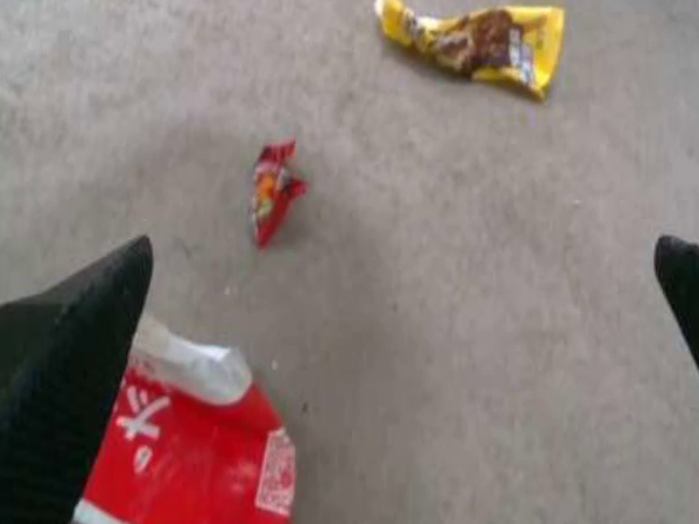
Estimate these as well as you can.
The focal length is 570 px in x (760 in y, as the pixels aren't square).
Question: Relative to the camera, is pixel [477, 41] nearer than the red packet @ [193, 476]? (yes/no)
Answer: No.

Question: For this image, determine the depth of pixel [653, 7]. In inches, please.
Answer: 32.5 in.

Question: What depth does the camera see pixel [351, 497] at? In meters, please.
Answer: 0.337 m.

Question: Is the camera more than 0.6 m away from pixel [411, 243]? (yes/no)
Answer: No.

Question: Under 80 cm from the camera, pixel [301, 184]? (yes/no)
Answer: Yes.

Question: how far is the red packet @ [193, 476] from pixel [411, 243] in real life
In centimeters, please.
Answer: 22.7 cm.

